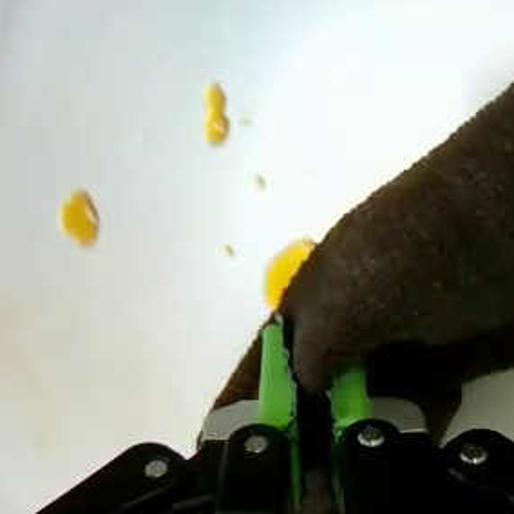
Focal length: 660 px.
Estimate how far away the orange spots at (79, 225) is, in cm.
24.0
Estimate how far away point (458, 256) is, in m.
0.119
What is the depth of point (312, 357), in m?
0.121
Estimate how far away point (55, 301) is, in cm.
23.7
